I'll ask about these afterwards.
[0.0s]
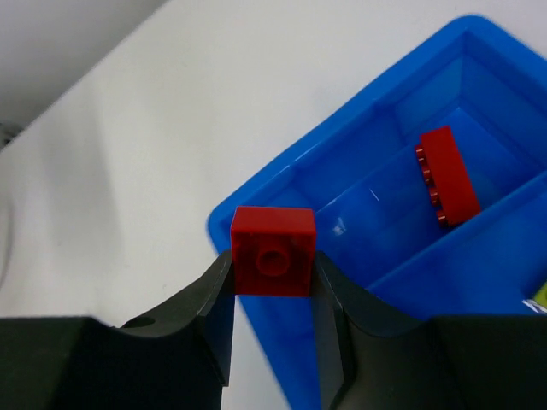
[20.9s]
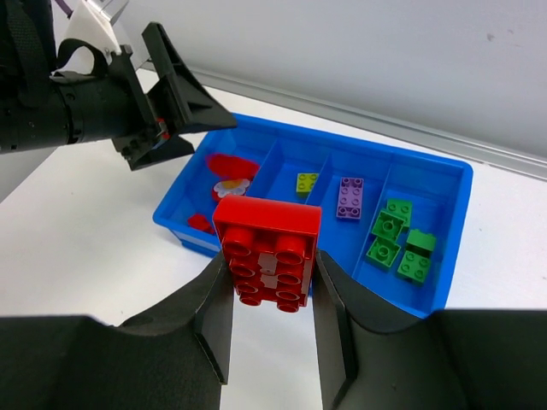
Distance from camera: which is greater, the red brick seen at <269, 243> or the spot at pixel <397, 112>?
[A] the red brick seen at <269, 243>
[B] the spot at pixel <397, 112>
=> B
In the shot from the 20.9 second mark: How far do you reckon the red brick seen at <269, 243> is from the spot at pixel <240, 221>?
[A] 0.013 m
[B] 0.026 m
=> A
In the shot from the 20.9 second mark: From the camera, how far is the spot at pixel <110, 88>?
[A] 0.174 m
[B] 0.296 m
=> B
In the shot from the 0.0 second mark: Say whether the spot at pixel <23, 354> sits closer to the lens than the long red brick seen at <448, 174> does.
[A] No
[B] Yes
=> B
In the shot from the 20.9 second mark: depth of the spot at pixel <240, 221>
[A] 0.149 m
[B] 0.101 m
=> B
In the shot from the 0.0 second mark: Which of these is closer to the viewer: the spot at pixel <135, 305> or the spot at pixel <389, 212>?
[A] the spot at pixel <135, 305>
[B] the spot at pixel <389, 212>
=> B
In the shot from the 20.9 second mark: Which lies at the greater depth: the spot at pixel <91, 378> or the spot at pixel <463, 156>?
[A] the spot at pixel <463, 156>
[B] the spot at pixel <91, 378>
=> A
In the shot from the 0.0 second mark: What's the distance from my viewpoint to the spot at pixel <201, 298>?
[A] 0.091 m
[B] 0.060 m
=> A
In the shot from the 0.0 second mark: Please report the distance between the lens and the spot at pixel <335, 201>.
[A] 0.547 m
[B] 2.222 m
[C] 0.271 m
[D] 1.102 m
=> C
